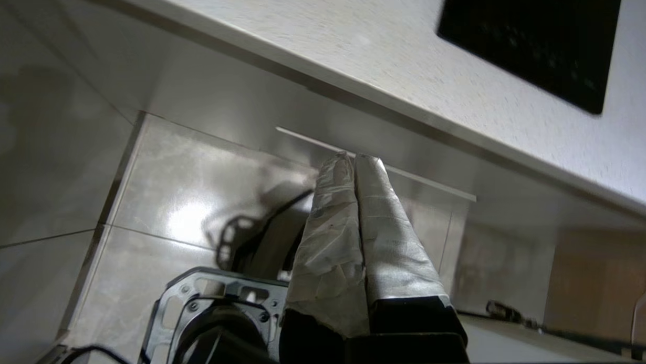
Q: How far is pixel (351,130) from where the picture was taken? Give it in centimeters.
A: In camera coordinates, pixel (351,130) has a depth of 58.2 cm.
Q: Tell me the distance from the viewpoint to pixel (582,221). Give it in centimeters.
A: In this image, the depth of pixel (582,221) is roughly 70.2 cm.
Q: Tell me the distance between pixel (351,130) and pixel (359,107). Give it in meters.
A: Measured point to point, pixel (351,130) and pixel (359,107) are 0.102 m apart.
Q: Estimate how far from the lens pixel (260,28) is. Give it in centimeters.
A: The distance from the camera to pixel (260,28) is 38.5 cm.
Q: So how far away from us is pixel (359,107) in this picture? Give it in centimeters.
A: Pixel (359,107) has a depth from the camera of 48.1 cm.
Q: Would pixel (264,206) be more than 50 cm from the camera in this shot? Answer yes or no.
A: yes
